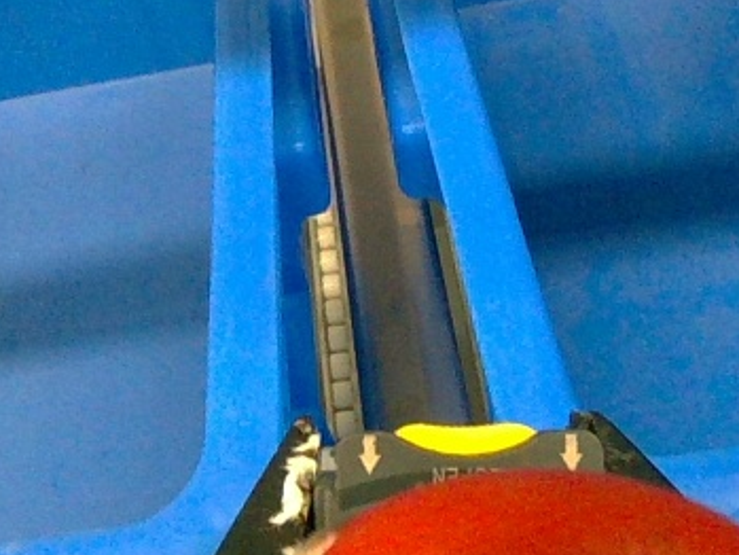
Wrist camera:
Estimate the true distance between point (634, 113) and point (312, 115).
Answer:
211 mm
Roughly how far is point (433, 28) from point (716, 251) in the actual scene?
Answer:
196 mm
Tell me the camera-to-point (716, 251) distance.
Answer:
353 mm
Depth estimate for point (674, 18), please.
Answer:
420 mm
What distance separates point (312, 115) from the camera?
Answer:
239 mm
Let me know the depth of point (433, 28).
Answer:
214 mm
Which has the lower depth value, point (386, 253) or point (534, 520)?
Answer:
Point (534, 520)
